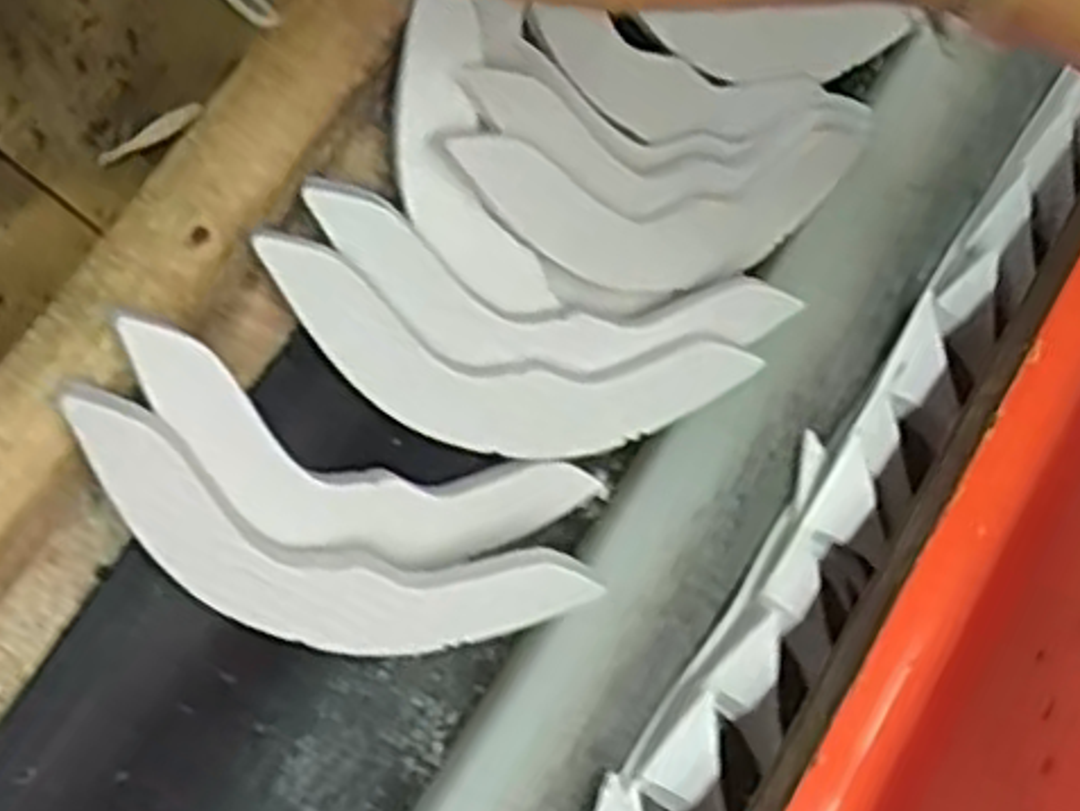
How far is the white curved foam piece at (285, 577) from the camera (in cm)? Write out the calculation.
Endpoints: (59, 405), (598, 596)
Physical size ≈ 19.9 cm
Size in the image = √((598 - 59)² + (596 - 405)²) = 572 px
Focal length ≈ 1270 px
Depth = focal length × physical size / size in the image = 1270 × 19.9 / 572 = 44.2 cm
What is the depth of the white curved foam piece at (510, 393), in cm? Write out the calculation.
Endpoints: (254, 245), (762, 368)
Physical size ≈ 19.9 cm
Size in the image = √((762 - 254)² + (368 - 245)²) = 523 px
Depth = focal length × physical size / size in the image = 1270 × 19.9 / 523 = 48.3 cm
